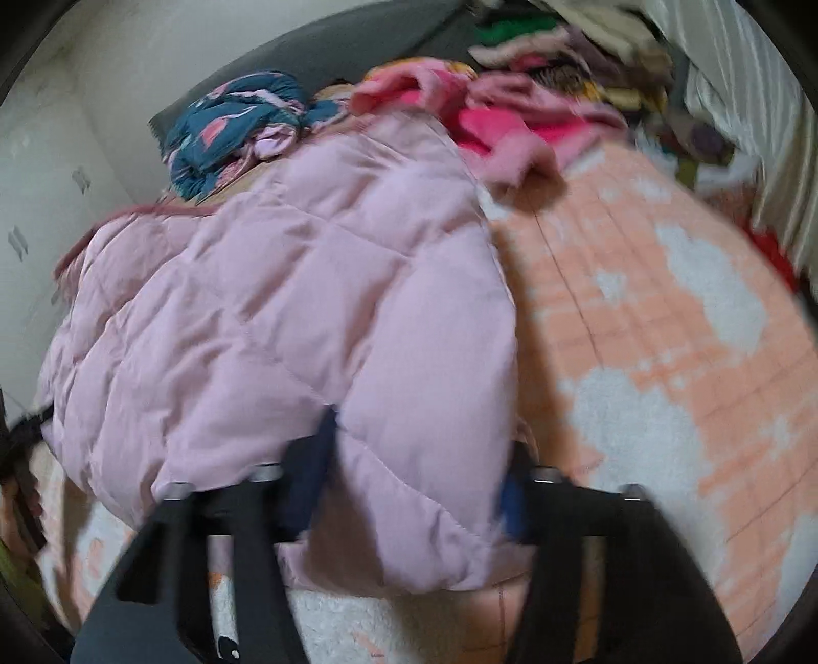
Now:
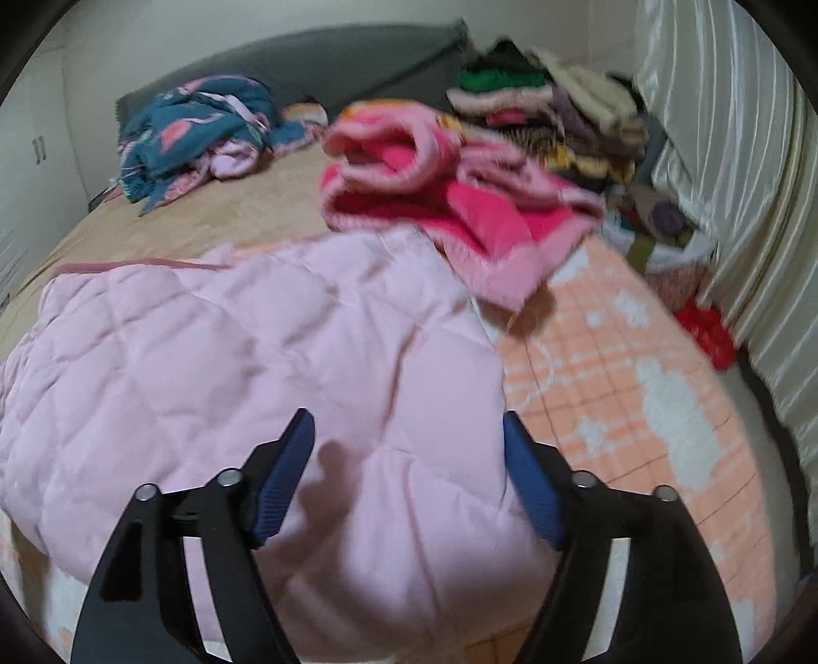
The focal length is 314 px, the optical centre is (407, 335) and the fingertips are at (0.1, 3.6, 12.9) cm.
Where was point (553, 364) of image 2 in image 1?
[564, 230]
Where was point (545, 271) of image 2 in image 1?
[545, 155]
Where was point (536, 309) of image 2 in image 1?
[546, 193]
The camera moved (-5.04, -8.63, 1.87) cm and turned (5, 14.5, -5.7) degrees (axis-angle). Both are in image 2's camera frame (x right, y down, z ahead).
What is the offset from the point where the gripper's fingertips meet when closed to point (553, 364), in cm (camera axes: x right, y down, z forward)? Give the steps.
In image 1: (564, 230)
Lens distortion: too large to triangulate
Depth ≈ 25.9 cm
Right of the camera ≈ 13.2 cm
Down from the camera ≈ 2.7 cm
Offset = (right, down, depth) - fingertips = (13.2, 2.7, 25.9) - (0.1, 3.6, 12.9) = (13.1, -0.9, 13.0) cm
Between the fingers? no
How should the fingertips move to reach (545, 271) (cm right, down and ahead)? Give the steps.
In image 1: (545, 155)
Lens distortion: too large to triangulate
Depth ≈ 26.5 cm
Right of the camera ≈ 12.7 cm
Down from the camera ≈ -5.8 cm
Offset = (right, down, depth) - fingertips = (12.7, -5.8, 26.5) - (0.1, 3.6, 12.9) = (12.6, -9.4, 13.6) cm
Between the fingers? no
